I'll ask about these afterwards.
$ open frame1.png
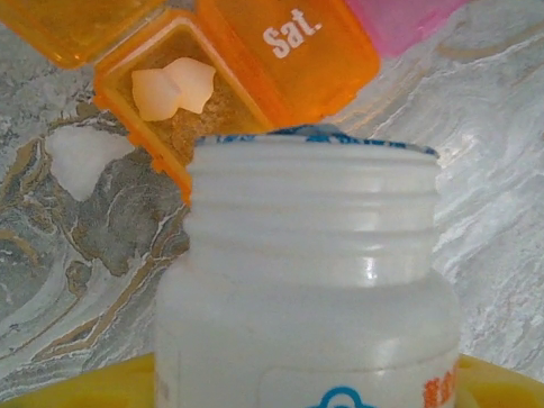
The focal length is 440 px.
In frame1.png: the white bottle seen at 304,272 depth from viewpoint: 5 centimetres
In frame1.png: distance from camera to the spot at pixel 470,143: 14 centimetres
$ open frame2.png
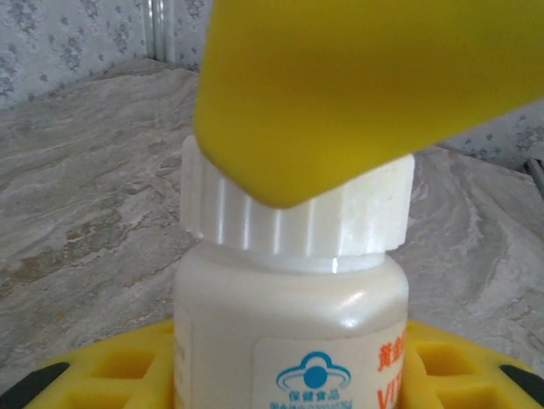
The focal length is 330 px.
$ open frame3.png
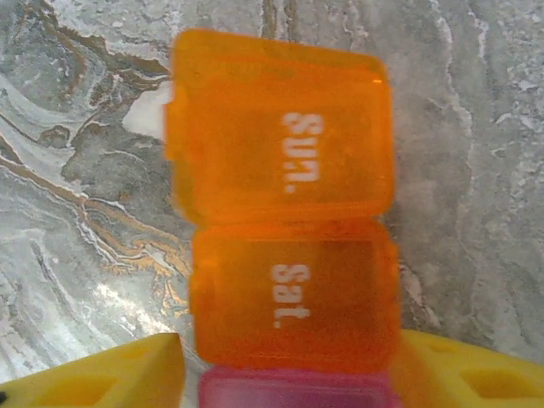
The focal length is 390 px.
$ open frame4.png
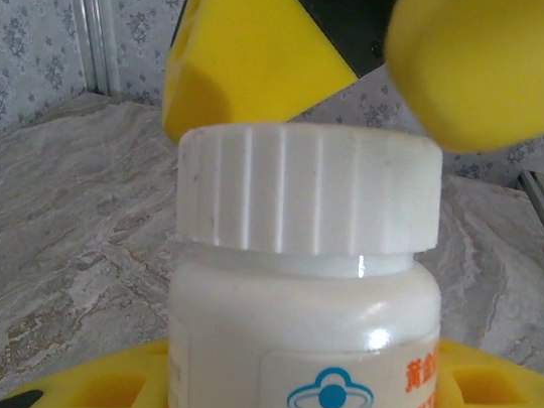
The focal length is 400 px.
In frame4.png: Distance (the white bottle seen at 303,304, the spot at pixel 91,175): 48 centimetres
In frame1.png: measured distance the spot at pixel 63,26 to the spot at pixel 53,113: 4 centimetres
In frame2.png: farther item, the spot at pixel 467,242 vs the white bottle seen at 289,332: the spot at pixel 467,242
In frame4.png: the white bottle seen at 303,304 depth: 5 centimetres
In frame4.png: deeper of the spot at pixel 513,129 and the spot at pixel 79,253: the spot at pixel 79,253
